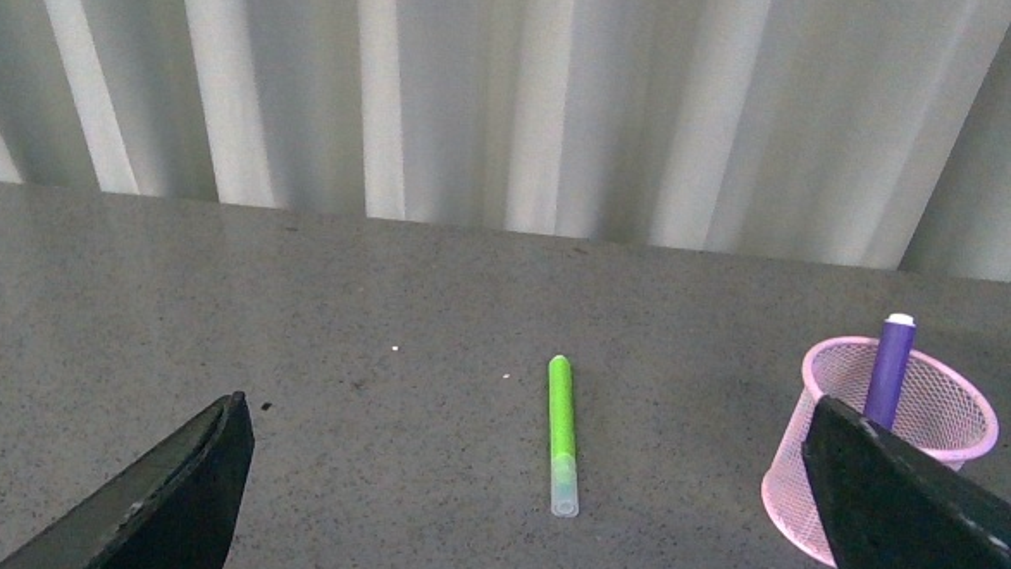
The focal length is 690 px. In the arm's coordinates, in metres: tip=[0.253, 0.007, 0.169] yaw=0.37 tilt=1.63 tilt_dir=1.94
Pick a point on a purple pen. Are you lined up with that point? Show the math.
Purple pen: pixel (898, 333)
Spot straight below the gripper: below the picture
Offset right in the picture ≈ 0.230 m
Offset up in the picture ≈ 0.230 m
Picture right, in the arm's axes = (cos(yaw), sin(yaw)) = (cos(0.37), sin(0.37)) = (0.932, 0.362)
Picture up, in the arm's axes = (-sin(yaw), cos(yaw)) = (-0.362, 0.932)
Move = offset right · picture right + offset up · picture up = 0.230 · (0.932, 0.362) + 0.230 · (-0.362, 0.932) = (0.131, 0.298) m
Goal = tip + move = (0.253, 0.007) + (0.131, 0.298) = (0.384, 0.305) m
Length of the move = √(0.131² + 0.298²) = 0.326 m
Lined up (within 0.02 m)? 0.326 ≥ 0.02, so no
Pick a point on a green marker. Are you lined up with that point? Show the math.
Green marker: pixel (560, 402)
Spot straight below the gripper: below the picture
Offset right in the picture ≈ 0.065 m
Offset up in the picture ≈ 0.293 m
Picture right, in the arm's axes = (cos(yaw), sin(yaw)) = (cos(0.37), sin(0.37)) = (0.932, 0.362)
Picture up, in the arm's axes = (-sin(yaw), cos(yaw)) = (-0.362, 0.932)
Move = offset right · picture right + offset up · picture up = 0.065 · (0.932, 0.362) + 0.293 · (-0.362, 0.932) = (-0.045, 0.297) m
Goal = tip + move = (0.253, 0.007) + (-0.045, 0.297) = (0.208, 0.304) m
Length of the move = √((-0.045)² + 0.297²) = 0.300 m
Lined up (within 0.02 m)? 0.300 ≥ 0.02, so no
